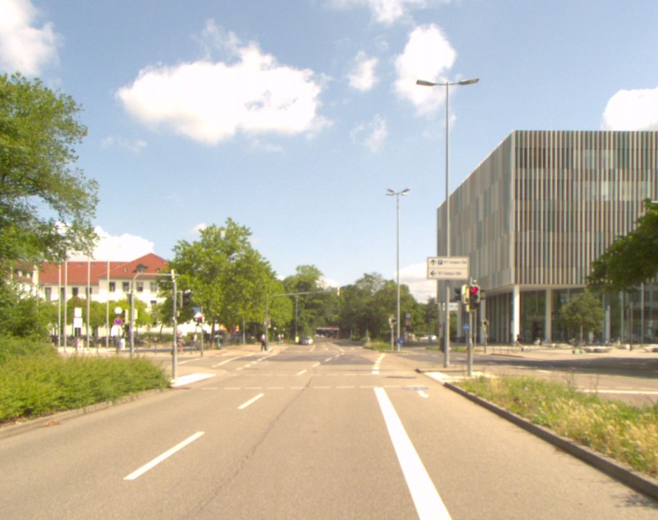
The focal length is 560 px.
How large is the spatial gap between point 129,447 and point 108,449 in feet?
0.97

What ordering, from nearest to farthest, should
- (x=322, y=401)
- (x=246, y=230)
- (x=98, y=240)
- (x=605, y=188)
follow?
(x=322, y=401) → (x=98, y=240) → (x=246, y=230) → (x=605, y=188)

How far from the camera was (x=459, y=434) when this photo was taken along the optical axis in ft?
27.7

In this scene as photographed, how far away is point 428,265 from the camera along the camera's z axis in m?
23.8

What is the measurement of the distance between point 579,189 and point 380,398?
7001 centimetres

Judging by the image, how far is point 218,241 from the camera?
55835 millimetres

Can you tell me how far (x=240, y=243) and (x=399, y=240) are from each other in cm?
1484

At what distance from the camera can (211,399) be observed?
1432 cm

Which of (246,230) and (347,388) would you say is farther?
(246,230)

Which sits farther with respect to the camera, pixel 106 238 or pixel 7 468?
pixel 106 238

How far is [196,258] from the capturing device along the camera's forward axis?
168 ft

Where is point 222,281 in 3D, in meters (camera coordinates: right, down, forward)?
(-10.19, 2.18, 52.44)

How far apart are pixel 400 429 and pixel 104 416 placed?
20.7ft

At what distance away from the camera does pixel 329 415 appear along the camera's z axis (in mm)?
11075

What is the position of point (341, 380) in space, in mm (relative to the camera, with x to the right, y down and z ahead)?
(372, 4290, 19346)

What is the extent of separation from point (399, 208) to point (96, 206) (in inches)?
1095

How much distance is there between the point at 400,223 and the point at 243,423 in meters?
41.9

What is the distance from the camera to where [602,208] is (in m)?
74.5

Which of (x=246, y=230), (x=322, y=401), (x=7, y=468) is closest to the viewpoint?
(x=7, y=468)

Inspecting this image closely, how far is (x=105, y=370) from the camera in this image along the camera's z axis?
12.8 metres

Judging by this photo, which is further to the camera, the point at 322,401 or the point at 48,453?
the point at 322,401

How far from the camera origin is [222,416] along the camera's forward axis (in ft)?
36.7

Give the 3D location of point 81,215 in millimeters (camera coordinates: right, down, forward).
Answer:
(-13516, -2303, 30324)
